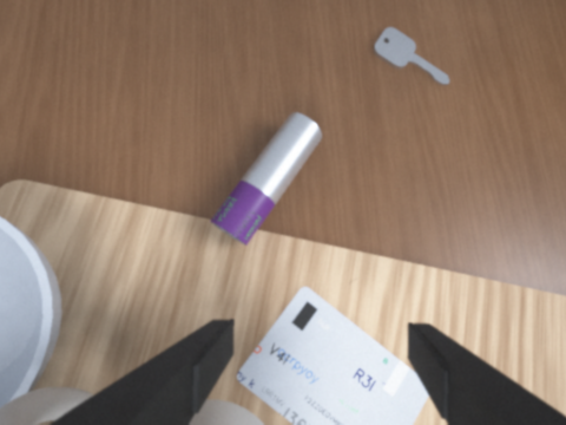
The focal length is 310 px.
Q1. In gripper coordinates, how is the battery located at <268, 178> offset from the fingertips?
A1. 2.5 centimetres left, 6.4 centimetres up and 3.0 centimetres forward

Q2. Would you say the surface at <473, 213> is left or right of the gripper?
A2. Right

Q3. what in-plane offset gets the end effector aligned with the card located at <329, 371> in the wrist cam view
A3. 0.4 centimetres right and 3.1 centimetres down

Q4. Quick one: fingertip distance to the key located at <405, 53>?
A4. 18.0 centimetres

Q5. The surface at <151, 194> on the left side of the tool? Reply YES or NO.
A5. YES

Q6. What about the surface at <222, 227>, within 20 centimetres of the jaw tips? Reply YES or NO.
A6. YES

